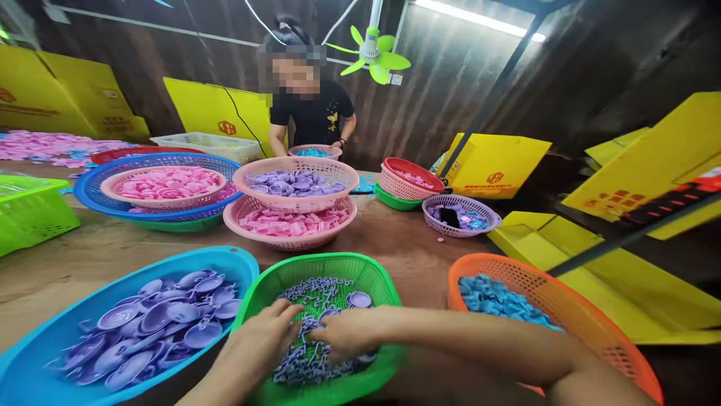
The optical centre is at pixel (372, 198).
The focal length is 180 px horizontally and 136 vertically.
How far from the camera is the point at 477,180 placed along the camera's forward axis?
5.482 ft

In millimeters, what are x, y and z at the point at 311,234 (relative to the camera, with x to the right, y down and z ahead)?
(-154, 120, 451)

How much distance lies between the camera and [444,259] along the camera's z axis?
62.0cm

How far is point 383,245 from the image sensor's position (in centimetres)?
62.5

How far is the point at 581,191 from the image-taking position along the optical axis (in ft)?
3.418

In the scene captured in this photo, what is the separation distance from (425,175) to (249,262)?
843 millimetres

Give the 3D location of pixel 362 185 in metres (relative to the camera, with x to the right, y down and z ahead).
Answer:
(-0.056, -0.105, 1.048)

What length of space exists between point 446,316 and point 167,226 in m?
0.730

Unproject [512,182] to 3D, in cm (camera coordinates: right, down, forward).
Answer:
(141.2, -22.1, 179.0)

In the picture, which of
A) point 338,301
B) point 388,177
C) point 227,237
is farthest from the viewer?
point 388,177

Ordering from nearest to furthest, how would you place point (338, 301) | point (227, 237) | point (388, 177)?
point (338, 301)
point (227, 237)
point (388, 177)

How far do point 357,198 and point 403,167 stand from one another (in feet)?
1.041

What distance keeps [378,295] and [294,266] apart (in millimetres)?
209

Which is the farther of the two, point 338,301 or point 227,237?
point 227,237

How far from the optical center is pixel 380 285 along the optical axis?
401 millimetres

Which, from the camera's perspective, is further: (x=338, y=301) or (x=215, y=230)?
(x=215, y=230)

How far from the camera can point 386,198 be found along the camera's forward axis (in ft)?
2.732

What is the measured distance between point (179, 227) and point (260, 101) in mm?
1101

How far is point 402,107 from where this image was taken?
1.820 m

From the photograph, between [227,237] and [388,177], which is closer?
[227,237]

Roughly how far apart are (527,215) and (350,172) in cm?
129.1

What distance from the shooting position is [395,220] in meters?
0.777

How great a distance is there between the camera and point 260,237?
0.427 metres
